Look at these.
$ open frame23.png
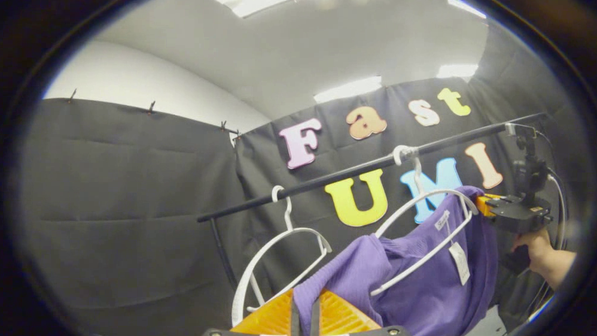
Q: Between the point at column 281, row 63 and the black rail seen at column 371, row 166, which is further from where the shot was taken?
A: the point at column 281, row 63
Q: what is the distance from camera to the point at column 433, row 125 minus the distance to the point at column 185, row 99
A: -67.2 cm
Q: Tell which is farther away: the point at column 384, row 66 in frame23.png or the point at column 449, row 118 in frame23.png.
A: the point at column 384, row 66 in frame23.png
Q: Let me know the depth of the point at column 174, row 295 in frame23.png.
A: 47.7 cm
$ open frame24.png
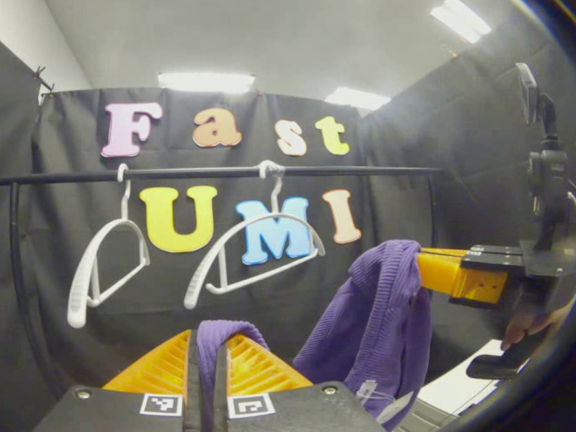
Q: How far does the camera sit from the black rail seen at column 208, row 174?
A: 39.7 cm
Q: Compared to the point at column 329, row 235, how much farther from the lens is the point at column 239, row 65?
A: 148.9 cm
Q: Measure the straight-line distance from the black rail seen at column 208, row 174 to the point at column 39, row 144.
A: 107.0 cm
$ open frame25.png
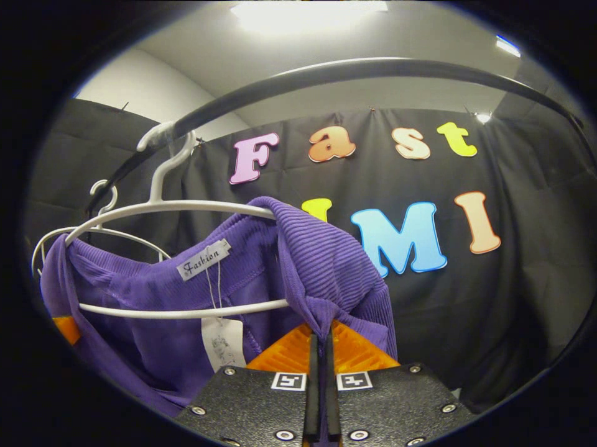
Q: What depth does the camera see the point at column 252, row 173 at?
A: 94.9 cm
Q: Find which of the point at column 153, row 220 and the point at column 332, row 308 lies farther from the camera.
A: the point at column 153, row 220
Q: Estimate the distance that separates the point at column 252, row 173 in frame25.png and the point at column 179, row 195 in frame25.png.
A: 45.7 cm
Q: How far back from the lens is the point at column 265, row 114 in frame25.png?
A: 254.0 cm
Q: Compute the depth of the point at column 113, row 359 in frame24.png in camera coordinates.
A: 73.0 cm
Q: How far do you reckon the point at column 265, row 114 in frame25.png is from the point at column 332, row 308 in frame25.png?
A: 312.8 cm
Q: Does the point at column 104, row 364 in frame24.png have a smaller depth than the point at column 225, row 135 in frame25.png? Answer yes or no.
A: yes
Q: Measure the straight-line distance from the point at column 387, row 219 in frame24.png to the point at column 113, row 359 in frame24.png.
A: 135.0 cm
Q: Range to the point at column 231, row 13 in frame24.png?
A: 177.7 cm
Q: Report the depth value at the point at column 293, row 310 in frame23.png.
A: 8.7 cm
